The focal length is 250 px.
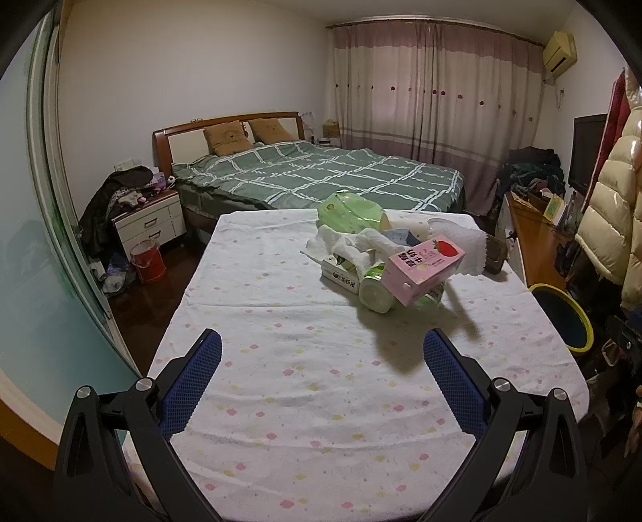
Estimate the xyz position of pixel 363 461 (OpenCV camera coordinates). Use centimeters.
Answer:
(4.0, 17.4, 16.4)

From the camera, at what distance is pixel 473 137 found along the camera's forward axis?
2193 mm

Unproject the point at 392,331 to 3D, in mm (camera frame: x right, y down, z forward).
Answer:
(95, 84, 296)

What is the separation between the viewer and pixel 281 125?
2511 millimetres

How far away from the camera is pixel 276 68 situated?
7.382 ft

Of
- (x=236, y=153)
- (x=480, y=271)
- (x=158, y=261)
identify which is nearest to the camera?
(x=480, y=271)

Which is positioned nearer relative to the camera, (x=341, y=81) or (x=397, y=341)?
(x=397, y=341)

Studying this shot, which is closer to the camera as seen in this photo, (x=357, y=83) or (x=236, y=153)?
(x=236, y=153)

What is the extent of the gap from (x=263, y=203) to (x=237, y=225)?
2.420 feet

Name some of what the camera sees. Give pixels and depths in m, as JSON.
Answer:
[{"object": "bed", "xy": [321, 177], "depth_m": 1.558}, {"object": "table", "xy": [305, 361], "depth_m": 0.260}, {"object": "green plastic bag", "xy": [349, 213], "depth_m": 0.497}, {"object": "pink strawberry milk carton", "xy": [423, 271], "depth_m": 0.258}, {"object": "nightstand", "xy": [149, 225], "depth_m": 1.516}, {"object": "small white box", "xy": [341, 277], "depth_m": 0.361}]

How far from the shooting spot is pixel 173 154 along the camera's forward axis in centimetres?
174.1

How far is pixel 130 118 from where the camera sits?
1.32 metres

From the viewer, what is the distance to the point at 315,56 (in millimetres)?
2578

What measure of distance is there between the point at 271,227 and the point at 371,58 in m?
3.36

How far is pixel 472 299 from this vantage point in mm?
338

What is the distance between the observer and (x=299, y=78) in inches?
101.09

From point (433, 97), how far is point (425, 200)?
7.252 ft

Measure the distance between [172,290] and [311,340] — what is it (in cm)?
152.5
